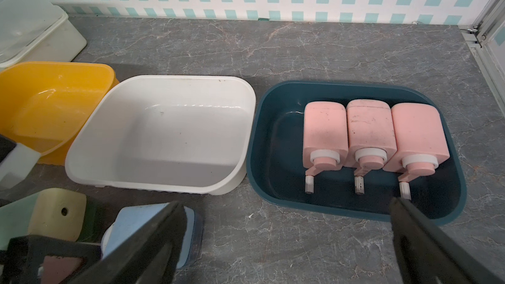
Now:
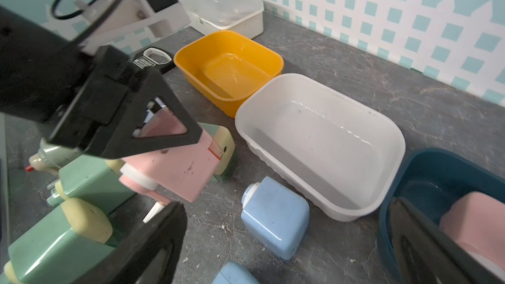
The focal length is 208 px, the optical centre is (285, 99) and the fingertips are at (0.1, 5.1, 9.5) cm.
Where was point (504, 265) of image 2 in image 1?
[331, 147]
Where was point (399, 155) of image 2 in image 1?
[254, 105]
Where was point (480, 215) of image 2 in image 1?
[312, 120]
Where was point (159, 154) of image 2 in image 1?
out of view
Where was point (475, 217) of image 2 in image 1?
[309, 124]
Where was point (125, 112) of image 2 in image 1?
out of view
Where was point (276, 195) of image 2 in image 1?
[137, 221]
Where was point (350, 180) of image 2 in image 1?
[231, 149]
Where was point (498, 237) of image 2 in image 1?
[324, 129]
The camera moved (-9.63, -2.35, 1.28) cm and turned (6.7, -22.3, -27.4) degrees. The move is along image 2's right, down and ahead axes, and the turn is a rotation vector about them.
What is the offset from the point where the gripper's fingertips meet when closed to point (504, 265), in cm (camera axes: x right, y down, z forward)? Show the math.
Match in image 1: (331, 147)
Lens distortion: small
Corrected for the turn = (331, 147) rotated by (-6.7, 22.3, 27.4) degrees = (388, 224)
Parallax in x = 388 - 504 = -116 px
Pixels from centre = 388 - 285 = 103 px
Depth = (focal length * move right - pixels from centre * move ahead) / parallax = (208 * (-9.63) - 103 * 1.28) / (-116) = (-2003.04 - 131.84) / (-116) = -2134.88 / (-116) = 18.4 cm
Right of the camera ≈ 19.4 cm
Down from the camera ≈ 13.8 cm
From the fingertips = (right, down, depth) - fingertips = (19.4, 13.8, 18.4) - (0.1, 5.1, 9.5) = (19.3, 8.7, 8.9) cm
Would closing now pinch that exact spot? no
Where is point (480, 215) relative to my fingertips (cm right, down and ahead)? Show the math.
Match in image 1: (312, 120)
Lens distortion: small
Corrected for the turn = (312, 120) rotated by (-6.7, 22.3, 27.4) degrees = (380, 181)
Parallax in x = 380 - 480 = -100 px
Pixels from centre = 380 - 285 = 95 px
Depth = (focal length * move right - pixels from centre * move ahead) / parallax = (208 * (-9.63) - 95 * 1.28) / (-100) = (-2003.04 - 121.6) / (-100) = -2124.64 / (-100) = 21.2 cm
Right of the camera ≈ 20.0 cm
Down from the camera ≈ 11.1 cm
From the fingertips = (right, down, depth) - fingertips = (20.0, 11.1, 21.2) - (0.1, 5.1, 9.5) = (19.9, 6.0, 11.7) cm
Would closing now pinch that exact spot? no
